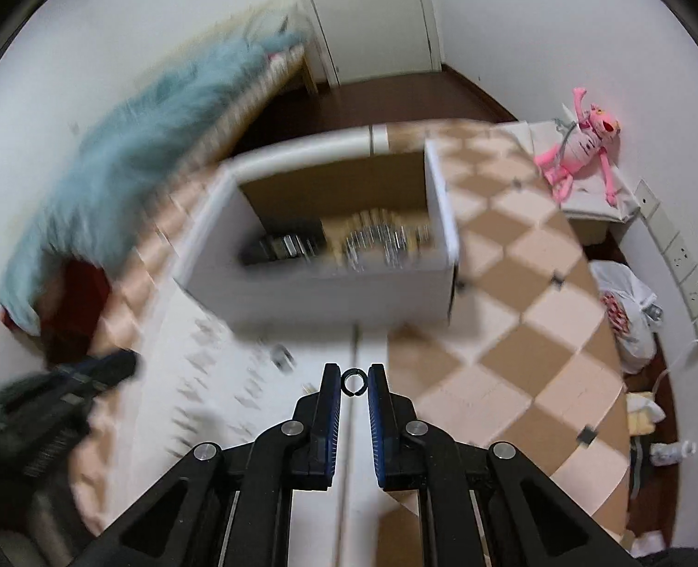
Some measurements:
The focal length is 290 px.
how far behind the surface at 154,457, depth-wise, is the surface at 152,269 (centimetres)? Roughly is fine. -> 14
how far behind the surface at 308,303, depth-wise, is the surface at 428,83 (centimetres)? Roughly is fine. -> 145
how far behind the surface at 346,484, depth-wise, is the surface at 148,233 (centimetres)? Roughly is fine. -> 24
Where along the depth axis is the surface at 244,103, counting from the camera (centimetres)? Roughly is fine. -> 80
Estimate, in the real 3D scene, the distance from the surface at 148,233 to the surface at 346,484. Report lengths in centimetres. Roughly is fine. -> 45
